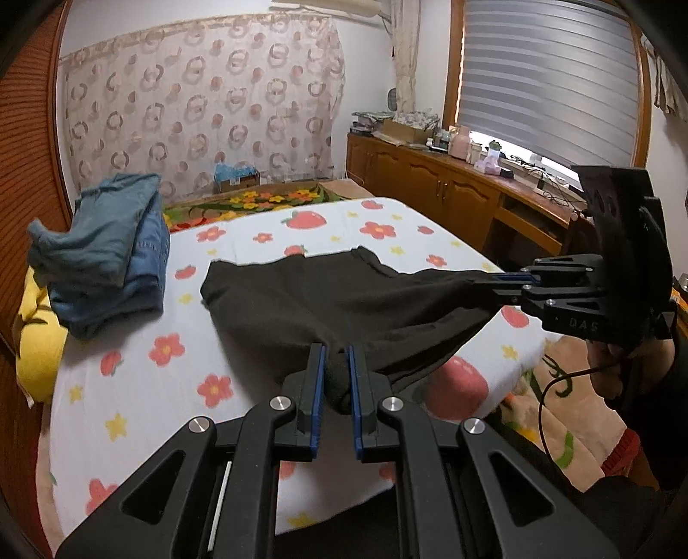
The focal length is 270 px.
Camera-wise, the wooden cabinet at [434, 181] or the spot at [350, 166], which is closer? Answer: Should be the wooden cabinet at [434, 181].
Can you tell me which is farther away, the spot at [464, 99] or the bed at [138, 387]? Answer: That's the spot at [464, 99].
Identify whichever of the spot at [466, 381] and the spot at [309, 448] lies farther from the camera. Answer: My answer is the spot at [466, 381].
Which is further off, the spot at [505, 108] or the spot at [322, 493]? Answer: The spot at [505, 108] is the farther one.
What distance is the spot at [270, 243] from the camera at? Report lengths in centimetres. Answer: Around 40.7 cm.
